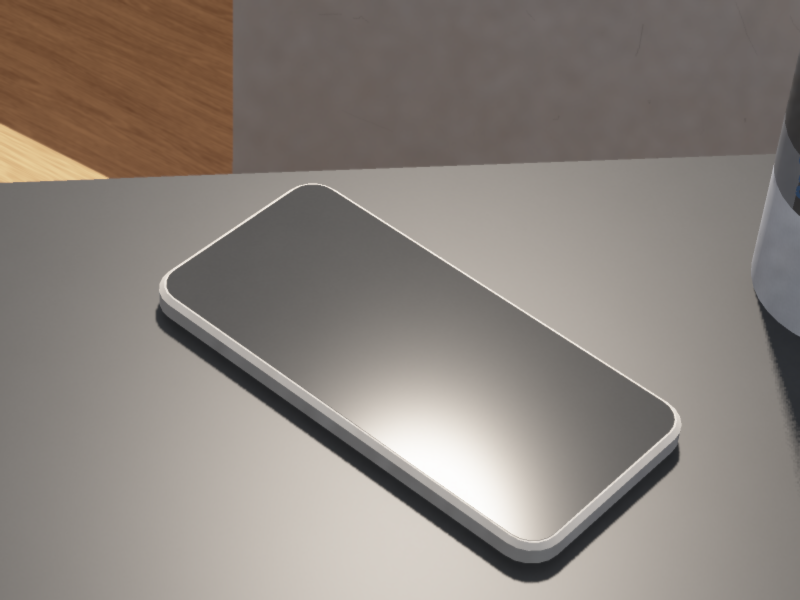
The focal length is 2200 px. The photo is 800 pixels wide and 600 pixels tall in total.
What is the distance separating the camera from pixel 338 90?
154.7cm

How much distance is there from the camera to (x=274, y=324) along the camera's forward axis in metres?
0.612

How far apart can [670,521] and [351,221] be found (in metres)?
0.135

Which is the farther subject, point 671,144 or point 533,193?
point 671,144

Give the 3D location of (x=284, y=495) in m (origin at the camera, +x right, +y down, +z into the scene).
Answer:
(-0.030, 0.051, 0.578)

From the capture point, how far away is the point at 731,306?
639mm

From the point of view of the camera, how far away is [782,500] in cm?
58.6

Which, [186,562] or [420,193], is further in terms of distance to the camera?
[420,193]

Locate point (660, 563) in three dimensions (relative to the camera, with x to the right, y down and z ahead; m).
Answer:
(0.067, 0.068, 0.569)

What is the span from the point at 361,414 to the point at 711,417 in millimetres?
98

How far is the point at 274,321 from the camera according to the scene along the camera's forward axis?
2.011ft

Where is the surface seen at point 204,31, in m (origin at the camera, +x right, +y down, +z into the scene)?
(-0.222, -0.304, 2.487)

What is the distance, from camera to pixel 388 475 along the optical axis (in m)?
0.585

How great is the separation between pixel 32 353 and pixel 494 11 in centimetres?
85.0

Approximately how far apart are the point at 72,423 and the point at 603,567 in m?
0.148

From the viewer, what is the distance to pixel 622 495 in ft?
1.910

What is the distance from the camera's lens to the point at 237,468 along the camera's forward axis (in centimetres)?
58.4

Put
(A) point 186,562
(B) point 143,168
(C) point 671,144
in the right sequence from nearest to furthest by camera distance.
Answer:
(A) point 186,562
(C) point 671,144
(B) point 143,168

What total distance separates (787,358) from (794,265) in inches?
1.07

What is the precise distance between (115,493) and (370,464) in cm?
6.8

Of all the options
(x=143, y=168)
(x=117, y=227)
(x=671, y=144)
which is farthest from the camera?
(x=143, y=168)

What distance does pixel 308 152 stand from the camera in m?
1.604

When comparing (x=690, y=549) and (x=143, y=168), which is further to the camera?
(x=143, y=168)
